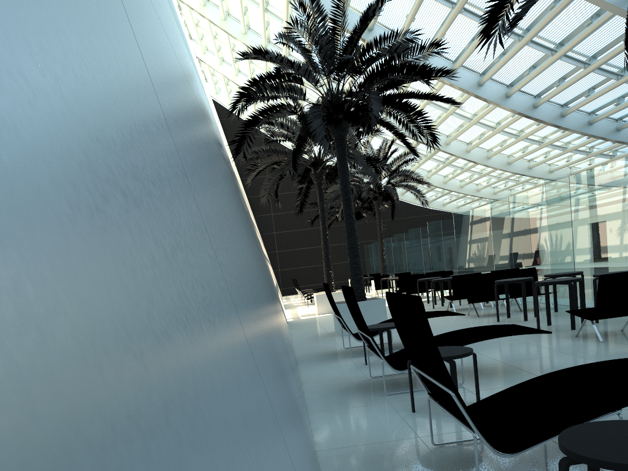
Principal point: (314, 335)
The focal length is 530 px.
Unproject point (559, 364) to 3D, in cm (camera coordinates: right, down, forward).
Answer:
(275, 33, 598)

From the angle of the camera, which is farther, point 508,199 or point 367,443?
point 508,199

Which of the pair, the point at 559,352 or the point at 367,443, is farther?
the point at 559,352

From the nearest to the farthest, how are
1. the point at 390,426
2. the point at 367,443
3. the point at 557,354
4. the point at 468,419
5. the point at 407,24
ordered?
the point at 468,419, the point at 367,443, the point at 390,426, the point at 557,354, the point at 407,24

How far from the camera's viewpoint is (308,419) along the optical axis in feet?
16.3

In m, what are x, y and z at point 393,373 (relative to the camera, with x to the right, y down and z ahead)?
(0.98, 0.47, 6.59)

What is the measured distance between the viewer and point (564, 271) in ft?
36.0

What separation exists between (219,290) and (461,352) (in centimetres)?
341

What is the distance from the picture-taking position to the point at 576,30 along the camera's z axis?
13.1 metres

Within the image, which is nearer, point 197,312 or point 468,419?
point 197,312

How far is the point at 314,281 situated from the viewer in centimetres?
3582

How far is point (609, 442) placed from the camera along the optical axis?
218 centimetres

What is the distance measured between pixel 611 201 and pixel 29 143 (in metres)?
10.8

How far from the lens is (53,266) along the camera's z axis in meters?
0.45

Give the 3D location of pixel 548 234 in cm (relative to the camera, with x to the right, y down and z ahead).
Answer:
(476, -204, 1086)

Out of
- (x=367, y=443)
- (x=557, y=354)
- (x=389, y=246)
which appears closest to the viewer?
(x=367, y=443)

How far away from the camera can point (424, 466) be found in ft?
11.5

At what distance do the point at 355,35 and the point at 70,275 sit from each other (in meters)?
10.9

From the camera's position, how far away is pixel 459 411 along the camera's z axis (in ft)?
10.3

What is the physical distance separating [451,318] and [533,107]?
9563 mm

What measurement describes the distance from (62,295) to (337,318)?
334 inches

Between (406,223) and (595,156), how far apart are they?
52.6ft

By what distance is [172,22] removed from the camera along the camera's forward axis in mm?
6409
